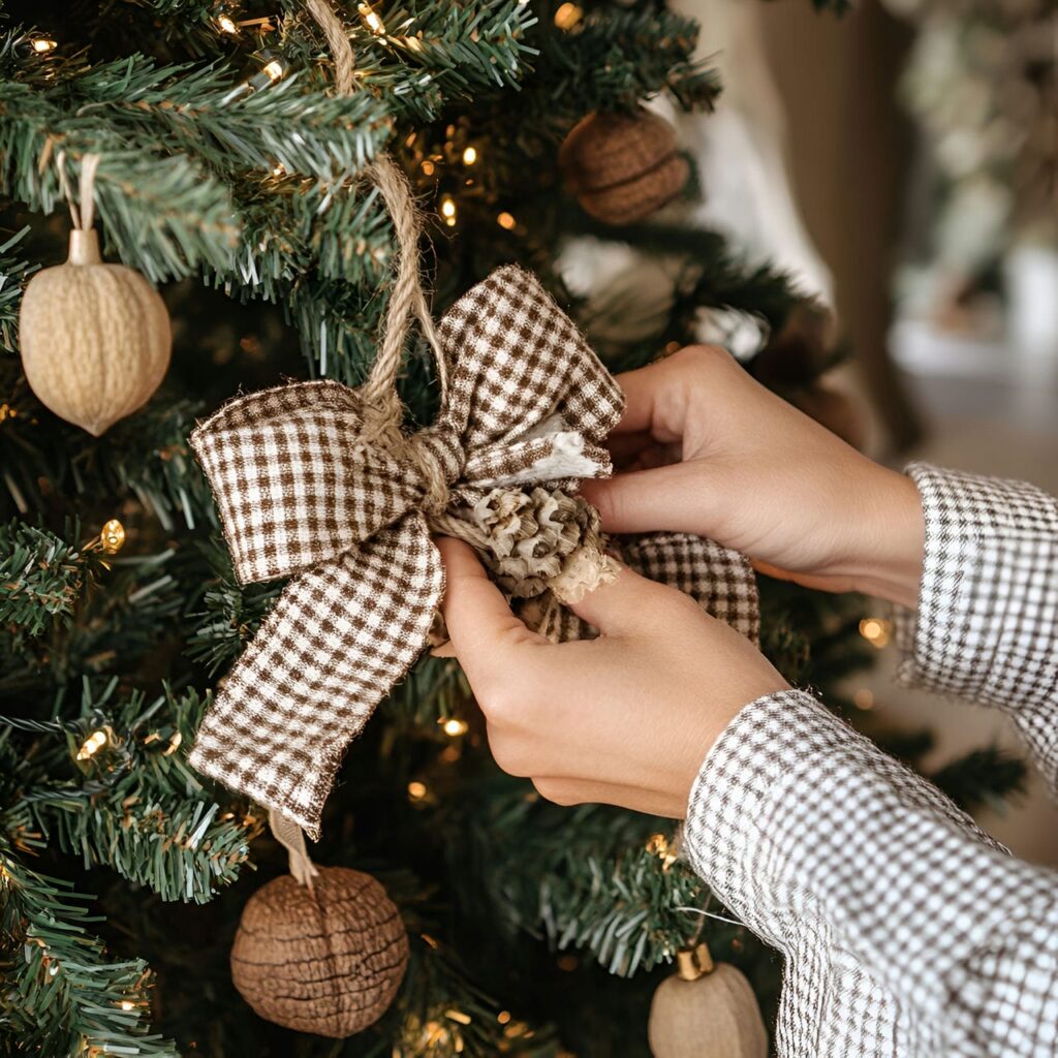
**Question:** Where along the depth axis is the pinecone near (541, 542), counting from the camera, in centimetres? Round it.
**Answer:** Its depth is about 56 cm.

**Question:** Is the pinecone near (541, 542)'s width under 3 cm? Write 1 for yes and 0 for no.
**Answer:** 0

